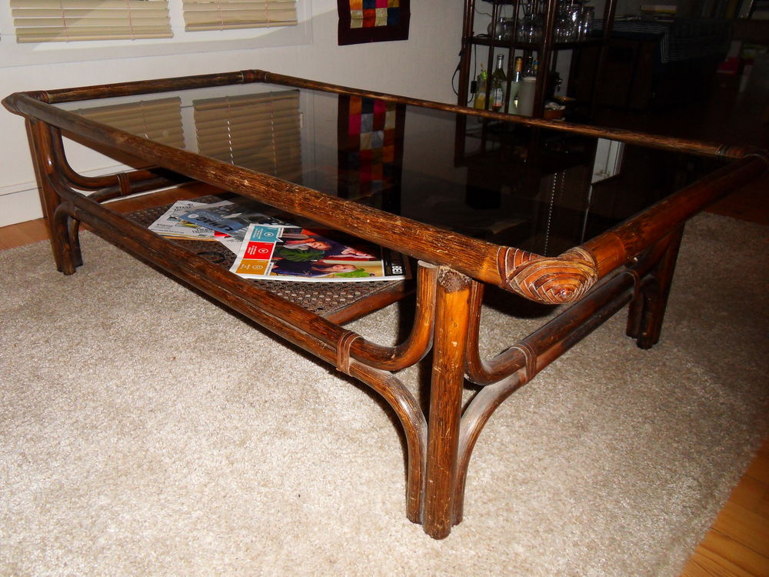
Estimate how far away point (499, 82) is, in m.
3.341
